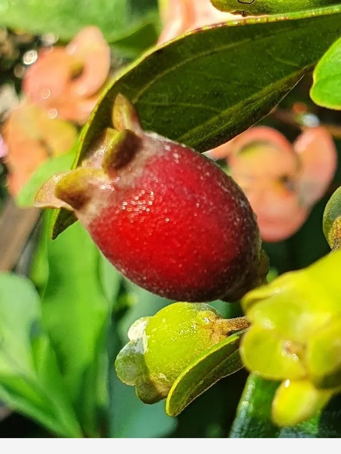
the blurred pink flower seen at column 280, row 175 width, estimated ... 1.6 cm
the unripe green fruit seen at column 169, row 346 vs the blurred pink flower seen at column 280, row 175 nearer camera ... the unripe green fruit
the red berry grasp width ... 1.1 cm
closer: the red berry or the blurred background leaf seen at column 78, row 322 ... the red berry
